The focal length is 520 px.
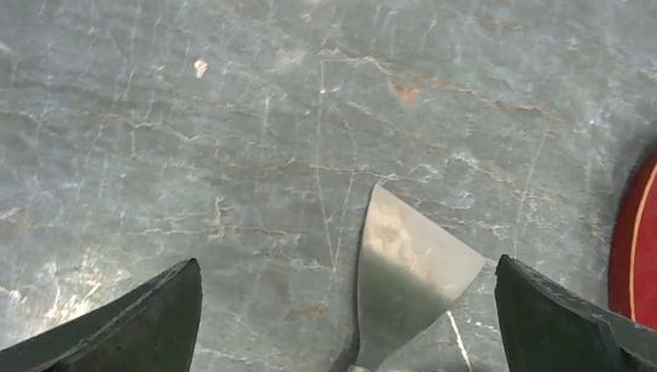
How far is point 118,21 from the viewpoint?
288mm

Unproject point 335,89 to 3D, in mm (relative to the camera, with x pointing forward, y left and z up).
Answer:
(319, -4, 58)

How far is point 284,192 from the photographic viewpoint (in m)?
0.30

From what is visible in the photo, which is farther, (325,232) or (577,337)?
(325,232)

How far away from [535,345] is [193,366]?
20.0 cm

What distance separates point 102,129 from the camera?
27.7 centimetres

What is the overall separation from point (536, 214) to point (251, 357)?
0.21m

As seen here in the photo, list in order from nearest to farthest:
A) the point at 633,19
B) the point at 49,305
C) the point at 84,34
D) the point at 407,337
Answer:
the point at 49,305 < the point at 84,34 < the point at 407,337 < the point at 633,19

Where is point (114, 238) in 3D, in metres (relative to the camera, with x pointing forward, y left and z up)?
(0.270, 0.109, -0.027)

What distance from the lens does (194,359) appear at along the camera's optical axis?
0.889 feet

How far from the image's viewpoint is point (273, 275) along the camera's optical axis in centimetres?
29.0

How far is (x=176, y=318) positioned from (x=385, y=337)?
7.65 inches

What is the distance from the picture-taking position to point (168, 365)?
122 mm

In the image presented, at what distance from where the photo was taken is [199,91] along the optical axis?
0.29 m

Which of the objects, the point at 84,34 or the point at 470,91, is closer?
the point at 84,34

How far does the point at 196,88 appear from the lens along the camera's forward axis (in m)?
0.29

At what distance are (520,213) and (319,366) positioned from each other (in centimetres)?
16.9

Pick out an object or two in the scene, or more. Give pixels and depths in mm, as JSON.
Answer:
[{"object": "metal scraper", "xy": [404, 259], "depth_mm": 312}]
